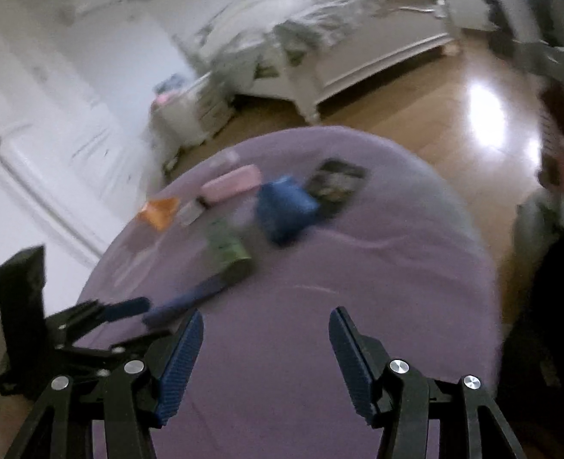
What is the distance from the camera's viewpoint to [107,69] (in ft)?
6.085

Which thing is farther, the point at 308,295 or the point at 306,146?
the point at 306,146

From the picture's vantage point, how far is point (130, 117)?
213.5 cm

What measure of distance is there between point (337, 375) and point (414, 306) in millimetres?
61

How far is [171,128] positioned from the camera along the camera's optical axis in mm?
2446

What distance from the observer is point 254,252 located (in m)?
0.244

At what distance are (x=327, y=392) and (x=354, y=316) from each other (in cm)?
5.1

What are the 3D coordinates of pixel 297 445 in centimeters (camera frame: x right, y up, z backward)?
(1.1, -12.2, -11.5)

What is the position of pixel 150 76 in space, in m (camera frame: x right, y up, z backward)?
(-1.359, 1.680, -2.263)

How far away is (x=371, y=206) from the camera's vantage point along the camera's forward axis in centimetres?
21.0

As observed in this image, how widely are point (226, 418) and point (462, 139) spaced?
4.415ft

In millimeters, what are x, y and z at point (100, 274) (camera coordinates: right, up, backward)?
(-324, -74, -390)

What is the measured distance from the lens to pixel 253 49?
170.1 cm

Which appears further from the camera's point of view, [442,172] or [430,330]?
[442,172]

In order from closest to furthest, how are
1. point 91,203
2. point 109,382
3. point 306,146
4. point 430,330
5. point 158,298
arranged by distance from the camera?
point 109,382
point 430,330
point 158,298
point 306,146
point 91,203

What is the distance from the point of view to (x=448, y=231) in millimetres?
159

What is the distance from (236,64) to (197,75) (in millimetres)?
914

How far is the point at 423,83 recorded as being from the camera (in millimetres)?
1463

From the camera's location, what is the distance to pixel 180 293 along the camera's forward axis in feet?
0.835

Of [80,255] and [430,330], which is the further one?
[80,255]

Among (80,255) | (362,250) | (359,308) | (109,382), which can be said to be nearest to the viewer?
(109,382)

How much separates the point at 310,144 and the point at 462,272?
0.237 metres

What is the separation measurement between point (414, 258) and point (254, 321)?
12.5 centimetres
